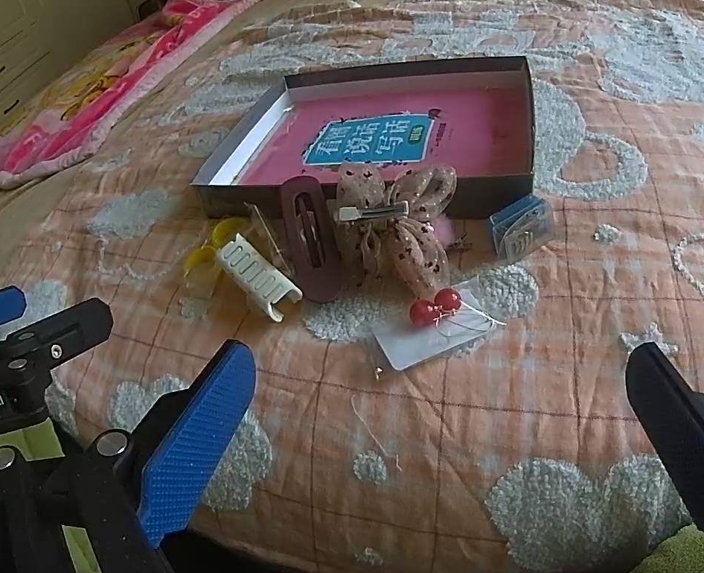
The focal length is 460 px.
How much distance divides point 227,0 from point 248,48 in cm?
66.0

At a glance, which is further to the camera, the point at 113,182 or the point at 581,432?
the point at 113,182

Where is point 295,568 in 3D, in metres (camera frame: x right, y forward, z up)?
(-0.050, 0.280, -0.201)

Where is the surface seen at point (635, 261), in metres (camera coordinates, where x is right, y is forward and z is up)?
(0.191, 0.267, 0.013)

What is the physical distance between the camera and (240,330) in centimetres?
33.0

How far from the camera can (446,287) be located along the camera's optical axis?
0.989 feet

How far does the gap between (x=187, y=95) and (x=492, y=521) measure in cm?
74.1

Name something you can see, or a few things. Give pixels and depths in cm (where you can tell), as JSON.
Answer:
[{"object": "metal clip", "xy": [377, 212], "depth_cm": 29.5}, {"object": "small blue box", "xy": [519, 230], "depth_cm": 28.7}, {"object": "card", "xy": [424, 343], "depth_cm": 27.3}, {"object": "shallow dark box", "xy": [523, 133]}]

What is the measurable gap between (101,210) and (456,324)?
1.491ft

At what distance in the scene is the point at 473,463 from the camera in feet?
0.76

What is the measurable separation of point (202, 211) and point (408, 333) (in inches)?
10.34

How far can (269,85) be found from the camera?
622 mm

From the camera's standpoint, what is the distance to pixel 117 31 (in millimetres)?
2358

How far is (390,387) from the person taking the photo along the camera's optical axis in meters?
0.27

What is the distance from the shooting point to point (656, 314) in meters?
0.24

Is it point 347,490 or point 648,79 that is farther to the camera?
point 648,79

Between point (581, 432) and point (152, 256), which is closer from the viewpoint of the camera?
point (581, 432)

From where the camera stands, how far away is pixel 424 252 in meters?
0.29
